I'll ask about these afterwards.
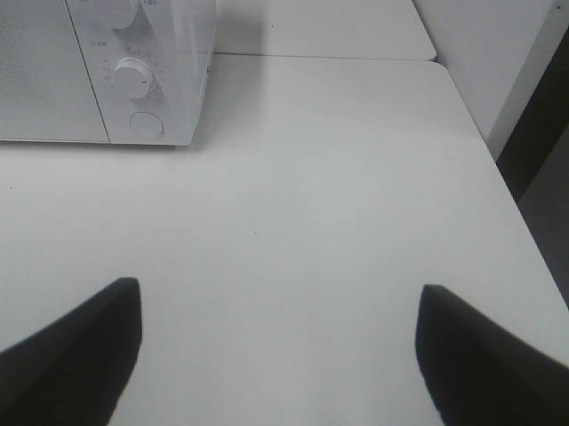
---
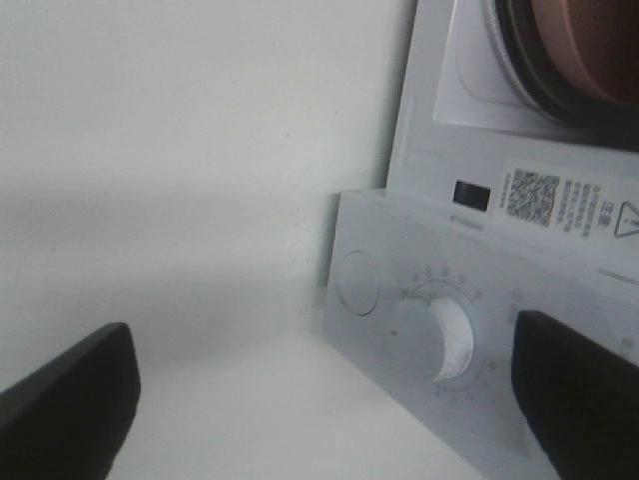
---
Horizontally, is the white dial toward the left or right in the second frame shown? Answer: right
